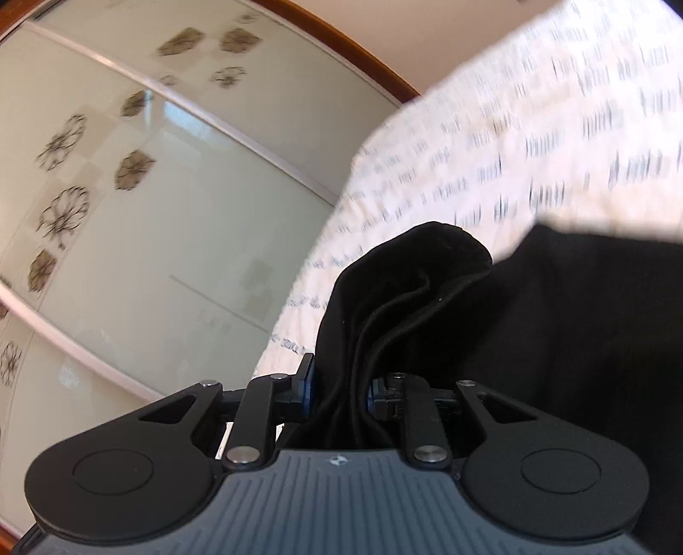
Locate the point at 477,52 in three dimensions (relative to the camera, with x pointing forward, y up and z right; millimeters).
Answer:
(987, 1000, 584)

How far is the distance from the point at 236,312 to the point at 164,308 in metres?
0.194

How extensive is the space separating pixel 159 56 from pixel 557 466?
1363 millimetres

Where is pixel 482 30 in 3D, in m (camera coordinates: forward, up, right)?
(0.879, 1.043, 0.576)

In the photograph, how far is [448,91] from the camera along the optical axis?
46.8 centimetres

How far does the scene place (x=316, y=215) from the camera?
984 millimetres

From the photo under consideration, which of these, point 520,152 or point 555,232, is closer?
point 555,232

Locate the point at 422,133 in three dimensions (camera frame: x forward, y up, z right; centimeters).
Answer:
(45.6, 24.6, 13.2)

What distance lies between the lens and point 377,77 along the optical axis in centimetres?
127.9

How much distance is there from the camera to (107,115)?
2.259 ft

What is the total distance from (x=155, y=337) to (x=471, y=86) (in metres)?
0.863

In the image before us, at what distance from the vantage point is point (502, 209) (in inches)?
9.13

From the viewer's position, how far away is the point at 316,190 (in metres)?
0.993

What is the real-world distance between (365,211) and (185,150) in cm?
66.4

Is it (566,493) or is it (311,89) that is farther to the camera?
(311,89)

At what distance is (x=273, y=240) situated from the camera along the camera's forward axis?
0.901m

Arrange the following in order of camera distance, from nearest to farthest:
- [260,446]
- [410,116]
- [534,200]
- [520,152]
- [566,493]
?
[566,493], [260,446], [534,200], [520,152], [410,116]

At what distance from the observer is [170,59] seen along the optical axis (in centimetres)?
82.3

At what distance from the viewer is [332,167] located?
1.060 metres

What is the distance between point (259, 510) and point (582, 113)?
12.83 inches

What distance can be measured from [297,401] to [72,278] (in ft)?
2.793

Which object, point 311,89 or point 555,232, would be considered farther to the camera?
point 311,89

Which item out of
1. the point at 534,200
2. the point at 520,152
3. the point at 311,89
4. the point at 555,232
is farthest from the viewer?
the point at 311,89
